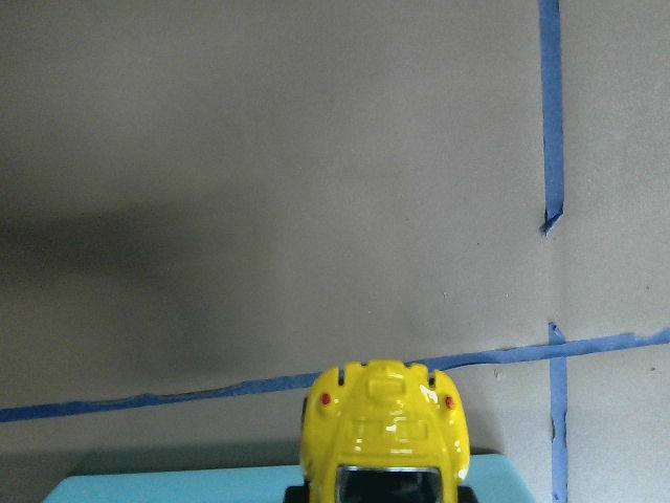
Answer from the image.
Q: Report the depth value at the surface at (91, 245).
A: 276 millimetres
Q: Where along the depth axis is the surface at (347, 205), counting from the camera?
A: 267 millimetres
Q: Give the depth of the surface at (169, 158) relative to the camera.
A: 261 millimetres
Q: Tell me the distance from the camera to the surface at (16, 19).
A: 241 millimetres
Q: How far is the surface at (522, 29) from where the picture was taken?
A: 240 millimetres
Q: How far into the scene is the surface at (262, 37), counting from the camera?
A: 242 millimetres
